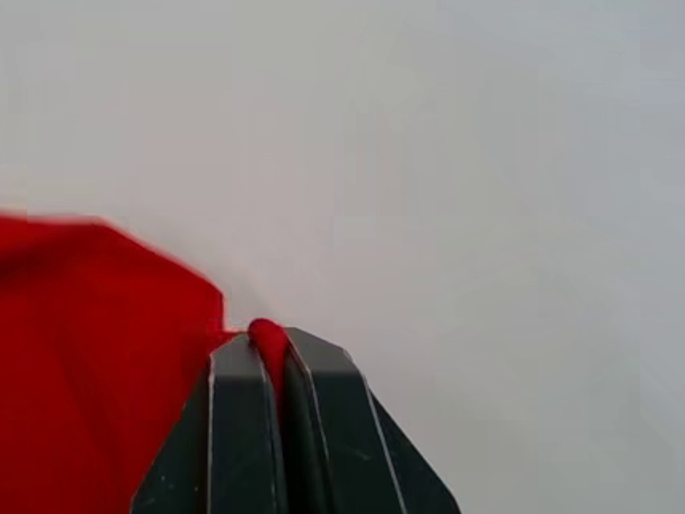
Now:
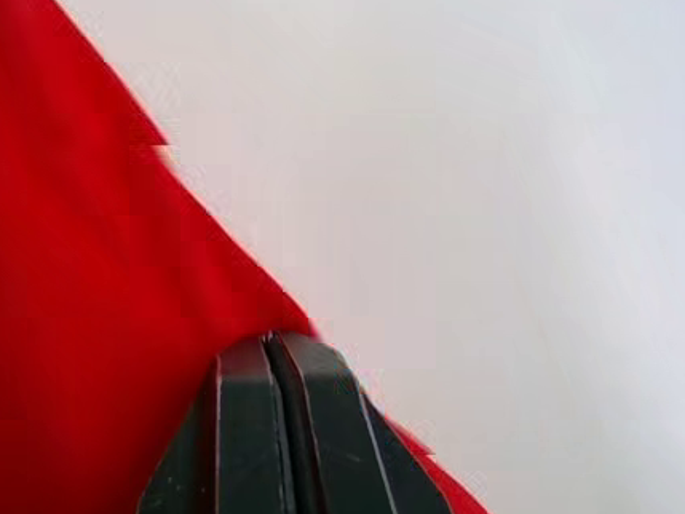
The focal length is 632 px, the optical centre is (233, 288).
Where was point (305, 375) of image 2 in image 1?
on the gripper
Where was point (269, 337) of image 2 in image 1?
on the gripper
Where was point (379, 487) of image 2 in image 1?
on the gripper
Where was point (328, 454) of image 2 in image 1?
on the gripper
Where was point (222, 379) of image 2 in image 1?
on the gripper
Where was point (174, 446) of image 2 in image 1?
on the gripper
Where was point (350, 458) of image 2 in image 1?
on the gripper
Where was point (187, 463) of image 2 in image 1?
on the gripper
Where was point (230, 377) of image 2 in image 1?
on the gripper
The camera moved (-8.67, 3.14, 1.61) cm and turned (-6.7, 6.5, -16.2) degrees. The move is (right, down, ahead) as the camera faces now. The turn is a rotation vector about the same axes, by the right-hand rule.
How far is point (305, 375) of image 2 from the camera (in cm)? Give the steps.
Same point in image 1: it moves with the camera, so can't triangulate
Depth ≈ 7.2 cm
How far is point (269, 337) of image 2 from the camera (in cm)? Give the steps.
Same point in image 1: it moves with the camera, so can't triangulate
Depth ≈ 8.3 cm
